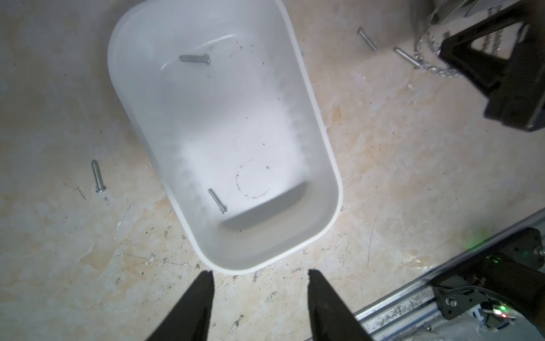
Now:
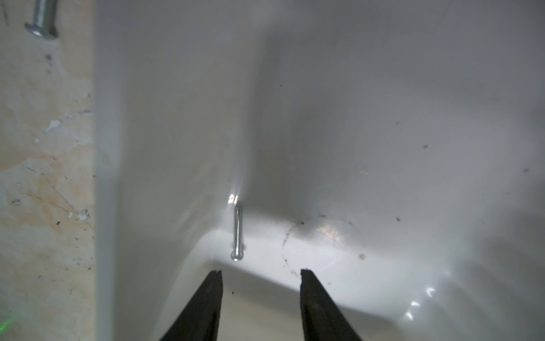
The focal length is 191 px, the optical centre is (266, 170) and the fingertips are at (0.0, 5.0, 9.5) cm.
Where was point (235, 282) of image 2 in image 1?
[235, 224]
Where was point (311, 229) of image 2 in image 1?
[242, 174]
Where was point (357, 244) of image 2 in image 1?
[261, 164]
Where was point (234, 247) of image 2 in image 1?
[221, 209]
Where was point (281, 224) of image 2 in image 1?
[231, 182]
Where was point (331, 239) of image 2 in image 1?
[252, 171]
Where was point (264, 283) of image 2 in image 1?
[246, 213]
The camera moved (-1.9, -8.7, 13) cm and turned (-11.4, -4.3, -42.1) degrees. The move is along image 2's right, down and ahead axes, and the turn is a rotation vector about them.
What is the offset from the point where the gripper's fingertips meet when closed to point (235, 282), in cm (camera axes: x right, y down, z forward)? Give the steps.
Match in image 1: (235, 224)
Lens distortion: small
With the camera's turn undone = (235, 224) rotated by (11.4, 4.3, 42.1) degrees = (235, 159)
Parallax in y = 159 - 282 = -123 px
Pixels from centre = 159 - 170 = -11 px
Depth = (focal length * move down - pixels from centre * move ahead) / parallax = (191 * (-8.7) - (-11) * 13) / (-123) = (-1661.7 - (-143)) / (-123) = -1518.7 / (-123) = 12.3 cm
Right of the camera ~ -2.0 cm
Down from the camera ~ 6.7 cm
From the fingertips = (right, down, depth) - fingertips = (-2.0, 6.7, 12.3) - (0.0, 5.0, 9.5) = (-2.0, 1.7, 2.8) cm
Would the fingertips close on that exact spot? no
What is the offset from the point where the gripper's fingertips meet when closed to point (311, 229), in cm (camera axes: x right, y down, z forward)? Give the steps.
Match in image 1: (242, 174)
Lens distortion: small
With the camera's turn undone = (242, 174) rotated by (11.4, 4.3, 42.1) degrees = (272, 127)
Parallax in y = 127 - 229 = -102 px
Pixels from centre = 127 - 170 = -43 px
Depth = (focal length * move down - pixels from centre * move ahead) / parallax = (191 * (-8.7) - (-43) * 13) / (-102) = (-1661.7 - (-559)) / (-102) = -1102.7 / (-102) = 10.8 cm
Right of the camera ~ 2.6 cm
Down from the camera ~ 3.1 cm
From the fingertips = (right, down, depth) - fingertips = (2.6, 3.1, 10.8) - (0.0, 5.0, 9.5) = (2.6, -1.9, 1.3) cm
Would the fingertips close on that exact spot? no
